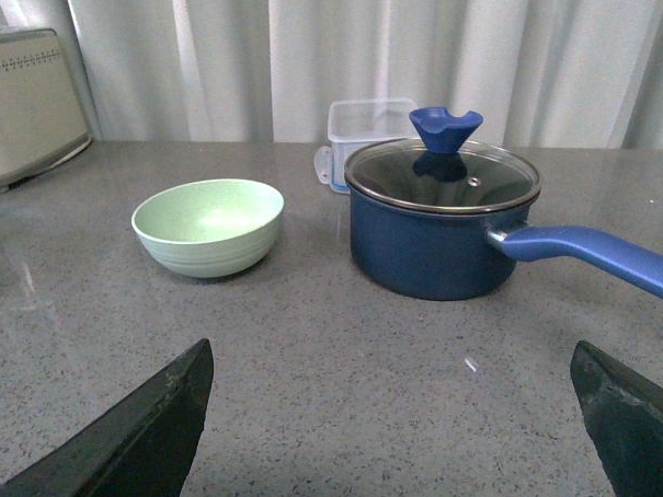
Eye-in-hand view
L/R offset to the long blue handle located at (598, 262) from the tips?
0.143 m to the right

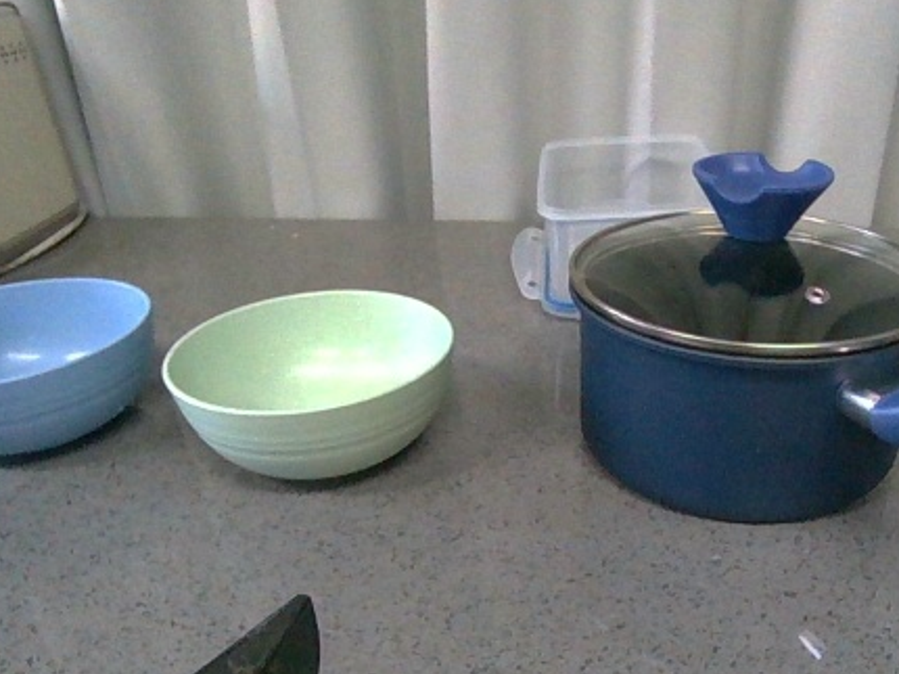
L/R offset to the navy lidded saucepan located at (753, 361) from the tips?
0.060 m to the right

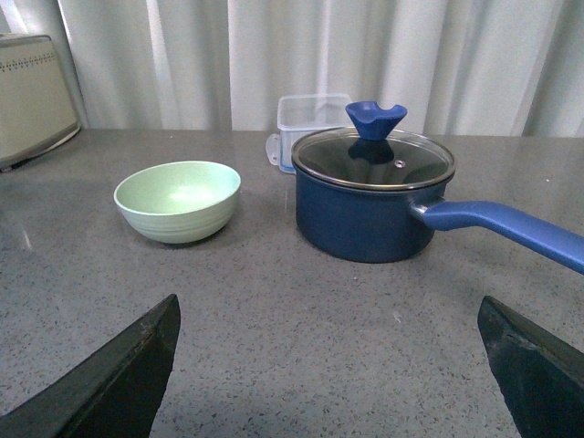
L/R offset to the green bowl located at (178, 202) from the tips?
0.151 m to the left

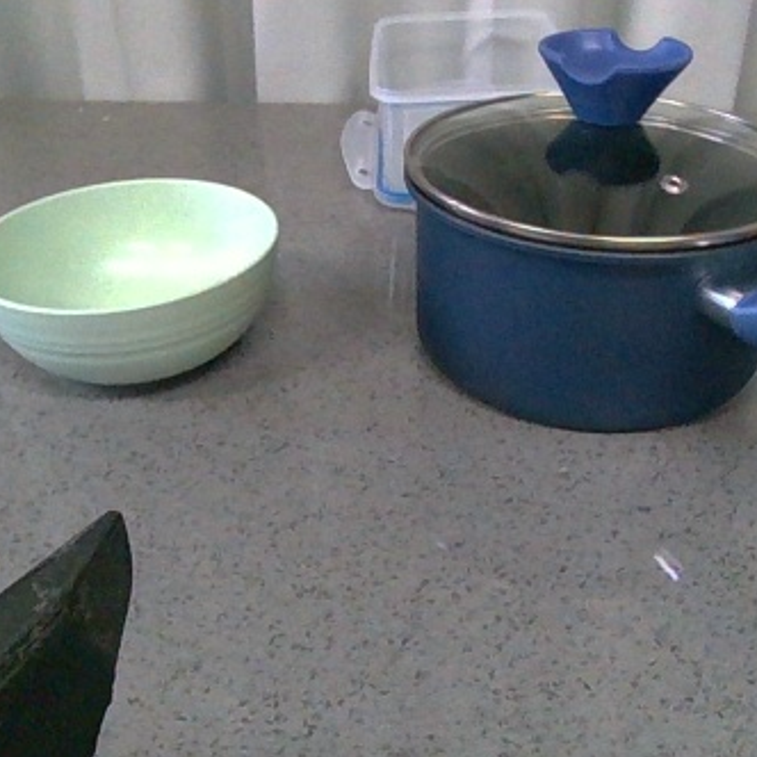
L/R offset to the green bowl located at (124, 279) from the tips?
0.153 m to the left

